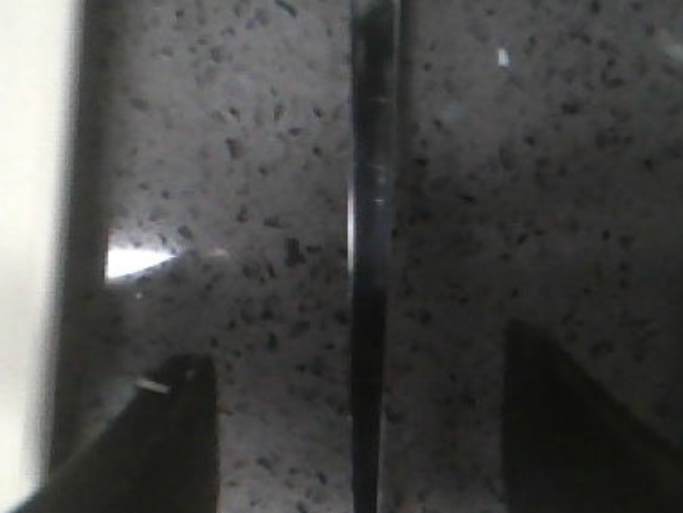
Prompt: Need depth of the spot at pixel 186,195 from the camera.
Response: 5.9 inches.

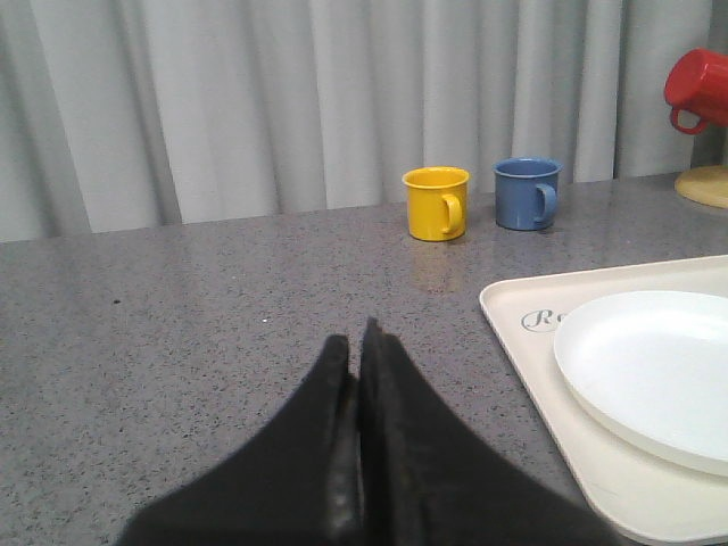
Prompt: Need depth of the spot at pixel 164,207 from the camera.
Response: 30.0 inches.

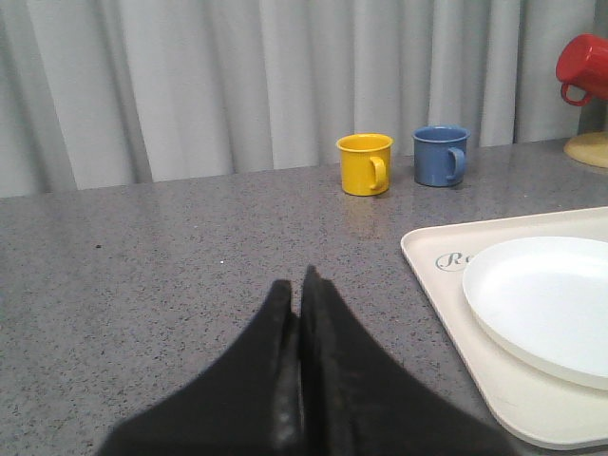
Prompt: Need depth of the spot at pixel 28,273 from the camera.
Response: 20.4 inches.

